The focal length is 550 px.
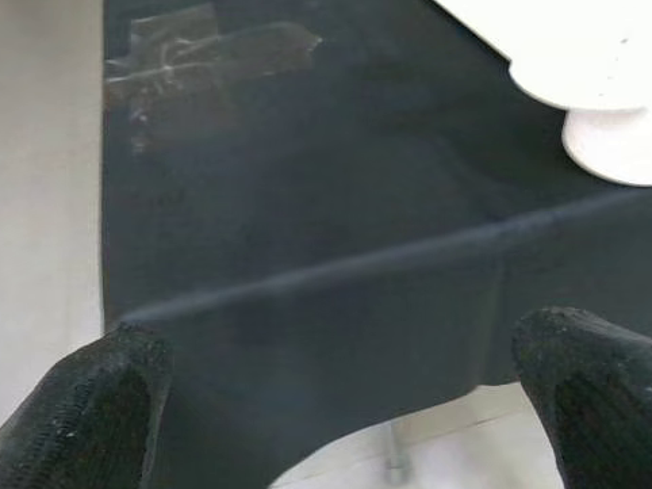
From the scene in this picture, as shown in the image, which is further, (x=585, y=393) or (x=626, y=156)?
(x=626, y=156)

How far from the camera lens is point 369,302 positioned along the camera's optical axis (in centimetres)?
29.1

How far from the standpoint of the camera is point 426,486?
32.51 inches

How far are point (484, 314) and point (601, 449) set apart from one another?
24.2cm

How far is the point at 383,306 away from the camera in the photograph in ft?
0.964

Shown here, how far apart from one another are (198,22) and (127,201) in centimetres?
21.9

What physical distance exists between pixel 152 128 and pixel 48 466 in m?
0.350

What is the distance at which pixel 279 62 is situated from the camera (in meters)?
0.418

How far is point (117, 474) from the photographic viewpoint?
71mm

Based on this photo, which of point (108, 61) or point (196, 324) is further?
point (108, 61)

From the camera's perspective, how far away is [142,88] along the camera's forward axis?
0.415 m

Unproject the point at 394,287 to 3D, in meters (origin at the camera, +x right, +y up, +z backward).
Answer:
(0.035, -0.023, -0.289)

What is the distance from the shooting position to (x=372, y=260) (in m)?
0.284

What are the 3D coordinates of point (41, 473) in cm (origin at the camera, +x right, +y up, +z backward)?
(-3.1, -2.5, -5.8)

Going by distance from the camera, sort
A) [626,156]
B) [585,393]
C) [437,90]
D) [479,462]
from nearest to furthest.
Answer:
[585,393]
[626,156]
[437,90]
[479,462]

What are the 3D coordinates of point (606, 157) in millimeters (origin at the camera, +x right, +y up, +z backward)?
(136, 42, -275)

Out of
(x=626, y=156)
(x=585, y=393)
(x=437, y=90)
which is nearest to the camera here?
(x=585, y=393)

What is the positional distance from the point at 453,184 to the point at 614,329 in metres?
0.233

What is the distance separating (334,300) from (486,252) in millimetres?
82

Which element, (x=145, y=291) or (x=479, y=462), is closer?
(x=145, y=291)

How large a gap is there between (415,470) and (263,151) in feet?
2.181

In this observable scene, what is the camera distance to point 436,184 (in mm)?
312

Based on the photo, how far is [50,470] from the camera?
5.9 cm
